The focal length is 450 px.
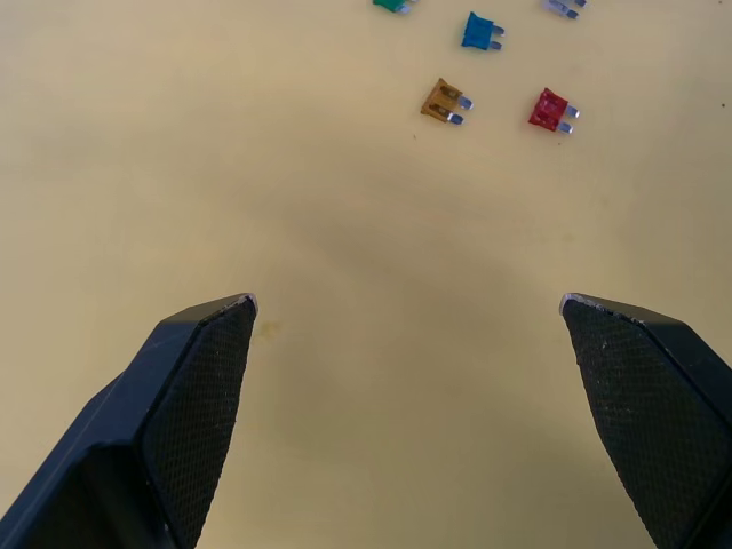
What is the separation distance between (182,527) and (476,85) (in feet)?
0.620

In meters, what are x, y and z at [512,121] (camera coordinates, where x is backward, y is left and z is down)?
(-0.187, -0.060, -0.063)

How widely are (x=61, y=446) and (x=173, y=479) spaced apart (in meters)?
0.015

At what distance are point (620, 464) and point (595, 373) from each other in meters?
0.017

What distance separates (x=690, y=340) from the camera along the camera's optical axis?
0.071m

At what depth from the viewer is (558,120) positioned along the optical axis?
184mm

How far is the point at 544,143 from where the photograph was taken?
183mm

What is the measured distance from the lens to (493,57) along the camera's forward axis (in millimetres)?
199

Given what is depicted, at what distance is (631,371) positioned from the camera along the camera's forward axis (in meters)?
0.077

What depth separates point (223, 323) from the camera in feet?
0.271

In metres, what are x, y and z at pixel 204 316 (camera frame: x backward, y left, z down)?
(-0.078, 0.029, 0.008)

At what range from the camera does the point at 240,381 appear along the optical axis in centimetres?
9.3

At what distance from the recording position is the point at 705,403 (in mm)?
61

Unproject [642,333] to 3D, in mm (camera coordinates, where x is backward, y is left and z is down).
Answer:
(-74, -46, 10)

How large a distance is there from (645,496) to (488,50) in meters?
0.186

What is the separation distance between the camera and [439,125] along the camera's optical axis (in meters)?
0.185
